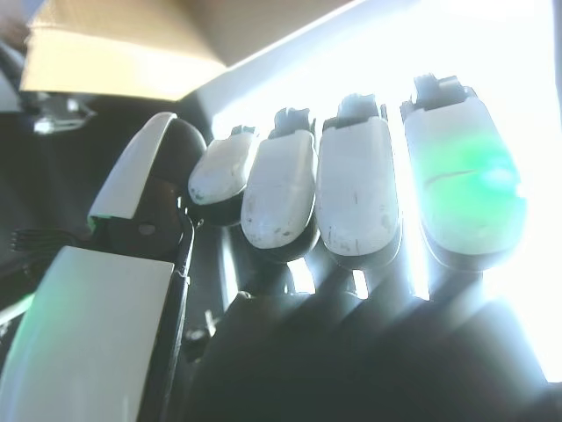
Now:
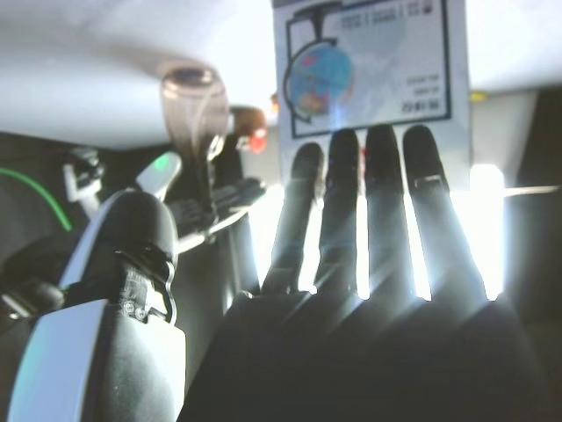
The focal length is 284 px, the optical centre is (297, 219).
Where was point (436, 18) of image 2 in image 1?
out of view
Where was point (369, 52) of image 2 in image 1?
out of view
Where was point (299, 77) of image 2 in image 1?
out of view
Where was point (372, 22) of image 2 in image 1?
out of view
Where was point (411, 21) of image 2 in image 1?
out of view
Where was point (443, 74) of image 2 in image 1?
out of view
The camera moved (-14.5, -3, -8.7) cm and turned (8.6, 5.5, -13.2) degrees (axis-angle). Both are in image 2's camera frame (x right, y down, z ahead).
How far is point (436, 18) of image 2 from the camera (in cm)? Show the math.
In image 1: out of view, so can't triangulate
Estimated depth ~ 20.0 cm
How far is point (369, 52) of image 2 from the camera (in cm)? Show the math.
In image 1: out of view, so can't triangulate
Estimated depth ~ 21.7 cm
